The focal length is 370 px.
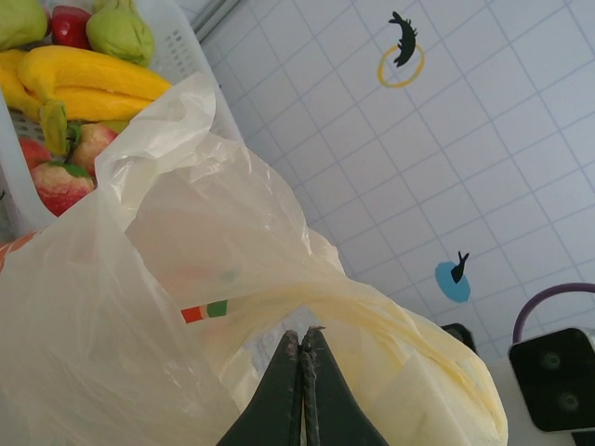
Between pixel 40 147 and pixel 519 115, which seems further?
pixel 519 115

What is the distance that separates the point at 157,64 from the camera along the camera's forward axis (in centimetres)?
48.7

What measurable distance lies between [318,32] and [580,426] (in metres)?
0.66

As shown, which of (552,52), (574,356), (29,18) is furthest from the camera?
(552,52)

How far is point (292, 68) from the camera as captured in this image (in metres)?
0.69

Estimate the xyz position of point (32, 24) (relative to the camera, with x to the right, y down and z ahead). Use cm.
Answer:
(-24.9, -18.8, 33.9)

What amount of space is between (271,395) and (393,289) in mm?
687

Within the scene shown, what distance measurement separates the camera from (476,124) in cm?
59.0

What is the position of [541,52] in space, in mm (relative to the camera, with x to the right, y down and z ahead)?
(363, -255, 533)

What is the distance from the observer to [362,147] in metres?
0.67

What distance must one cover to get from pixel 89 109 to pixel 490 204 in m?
0.60

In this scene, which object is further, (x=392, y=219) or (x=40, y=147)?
(x=392, y=219)

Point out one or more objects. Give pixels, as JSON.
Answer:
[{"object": "taut handle strap", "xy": [372, 302]}]

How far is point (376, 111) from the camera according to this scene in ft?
2.13

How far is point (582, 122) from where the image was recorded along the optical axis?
534mm

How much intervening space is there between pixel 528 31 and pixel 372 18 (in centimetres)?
23.7

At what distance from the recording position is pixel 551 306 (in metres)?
0.60

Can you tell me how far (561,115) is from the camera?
1.779 ft
